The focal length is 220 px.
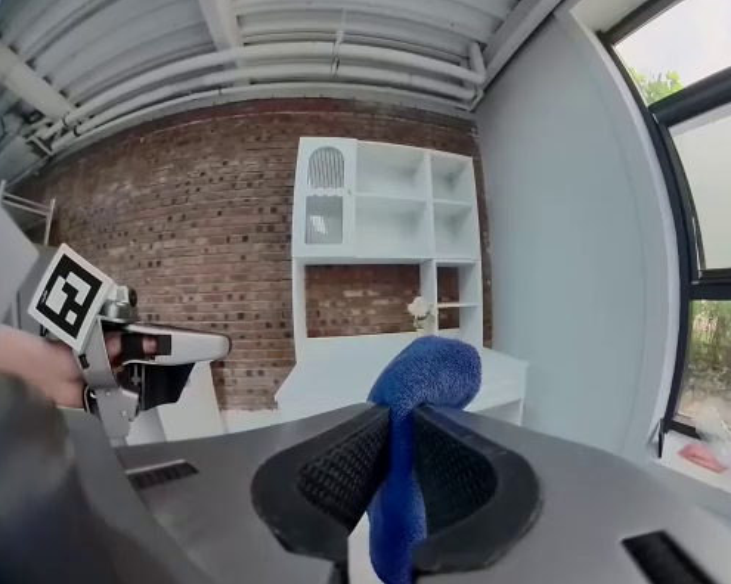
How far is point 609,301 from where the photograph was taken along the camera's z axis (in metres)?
0.588

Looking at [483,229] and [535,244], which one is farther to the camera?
[483,229]

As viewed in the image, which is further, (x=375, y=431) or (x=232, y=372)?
(x=232, y=372)

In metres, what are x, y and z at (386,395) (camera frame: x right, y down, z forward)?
(0.009, 0.052, 0.104)

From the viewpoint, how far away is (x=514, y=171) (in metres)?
1.110

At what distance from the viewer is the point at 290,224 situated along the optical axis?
4.453 ft

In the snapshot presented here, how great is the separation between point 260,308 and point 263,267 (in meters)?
0.250

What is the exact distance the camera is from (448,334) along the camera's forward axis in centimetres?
133.9

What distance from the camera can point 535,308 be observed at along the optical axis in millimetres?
1029

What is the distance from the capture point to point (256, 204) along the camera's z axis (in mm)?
1346

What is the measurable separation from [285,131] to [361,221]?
87.5 cm

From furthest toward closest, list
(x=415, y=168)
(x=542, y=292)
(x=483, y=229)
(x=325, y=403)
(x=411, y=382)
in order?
(x=483, y=229), (x=415, y=168), (x=542, y=292), (x=325, y=403), (x=411, y=382)

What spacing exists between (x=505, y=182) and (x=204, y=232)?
1.990 m

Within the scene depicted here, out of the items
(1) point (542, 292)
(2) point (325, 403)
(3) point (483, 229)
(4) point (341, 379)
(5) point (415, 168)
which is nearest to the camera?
(2) point (325, 403)

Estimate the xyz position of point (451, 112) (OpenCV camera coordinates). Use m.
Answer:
(0.632, -1.464, 1.442)

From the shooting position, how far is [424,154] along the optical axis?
1.119 metres

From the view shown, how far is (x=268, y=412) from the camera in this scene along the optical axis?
4.361 feet

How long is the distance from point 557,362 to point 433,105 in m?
2.000

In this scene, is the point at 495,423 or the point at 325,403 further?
the point at 325,403

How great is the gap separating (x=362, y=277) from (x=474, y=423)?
132.3 cm

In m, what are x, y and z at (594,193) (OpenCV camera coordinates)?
(0.958, -0.444, 0.616)

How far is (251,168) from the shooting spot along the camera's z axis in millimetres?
1343

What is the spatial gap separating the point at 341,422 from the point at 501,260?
1585 mm
